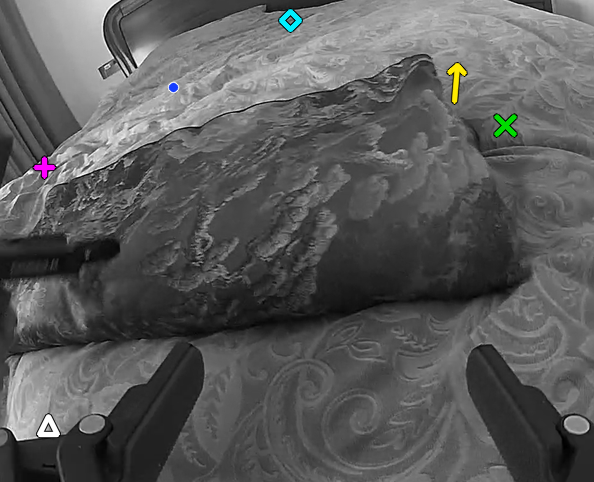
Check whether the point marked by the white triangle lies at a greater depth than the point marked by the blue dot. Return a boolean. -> False
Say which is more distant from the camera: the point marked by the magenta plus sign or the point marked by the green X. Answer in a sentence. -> The point marked by the magenta plus sign sits farther back.
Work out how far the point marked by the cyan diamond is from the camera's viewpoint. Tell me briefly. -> 157.7 cm, roughly.
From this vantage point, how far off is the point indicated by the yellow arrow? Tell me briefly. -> 45.2 cm or so.
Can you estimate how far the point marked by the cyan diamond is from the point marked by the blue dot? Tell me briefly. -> Around 72.8 cm, point to point.
